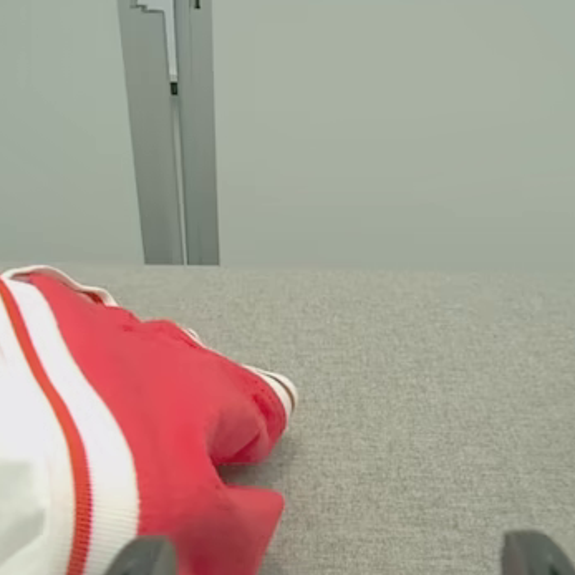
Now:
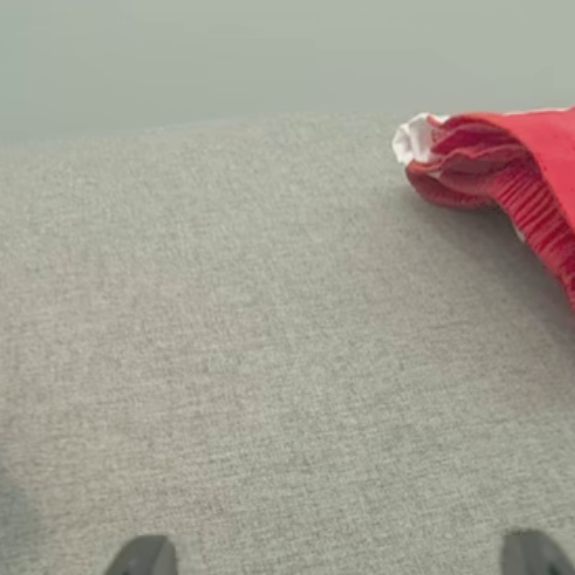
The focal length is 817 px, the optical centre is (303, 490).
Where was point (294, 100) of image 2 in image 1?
[499, 252]
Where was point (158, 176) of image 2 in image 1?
[406, 327]
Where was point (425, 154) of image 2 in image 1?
out of view
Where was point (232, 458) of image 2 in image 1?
out of view
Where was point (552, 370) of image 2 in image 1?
out of view
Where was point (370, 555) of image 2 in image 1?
out of view
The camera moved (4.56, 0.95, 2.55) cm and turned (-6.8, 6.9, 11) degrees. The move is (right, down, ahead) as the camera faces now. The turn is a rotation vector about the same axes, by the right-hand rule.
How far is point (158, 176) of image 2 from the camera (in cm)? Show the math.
Match in image 1: (406, 327)
Lens distortion: small
Corrected for the turn = (406, 327) rotated by (6.8, -6.9, -11) degrees = (266, 217)
Shift in x = 266 - 158 = 108 px
Pixels from centre = 266 - 303 = -37 px
Depth = (focal length * move right - pixels from centre * move ahead) / shift = (817 * 4.56 - (-37) * 2.55) / 108 = (3725.52 - (-94.35)) / 108 = 3819.87 / 108 = 35.4 cm
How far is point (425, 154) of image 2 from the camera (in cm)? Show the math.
Match in image 1: out of view, so can't triangulate
Depth by eye ≈ 30.3 cm
